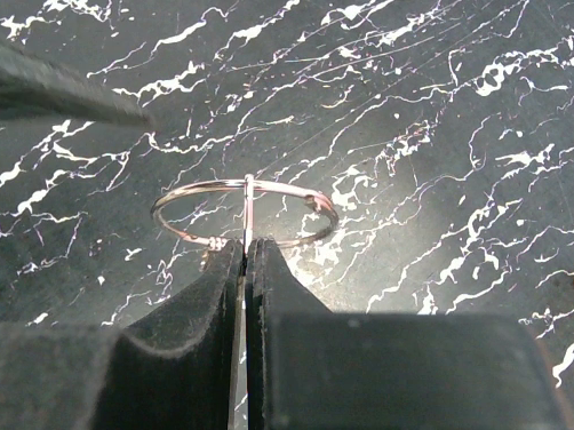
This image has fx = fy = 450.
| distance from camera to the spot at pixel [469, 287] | 41.8 cm. |
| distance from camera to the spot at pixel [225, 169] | 41.7 cm. |
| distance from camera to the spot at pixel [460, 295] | 41.6 cm. |
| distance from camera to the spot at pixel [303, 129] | 43.1 cm. |
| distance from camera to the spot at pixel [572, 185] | 44.7 cm. |
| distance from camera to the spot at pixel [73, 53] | 42.4 cm. |
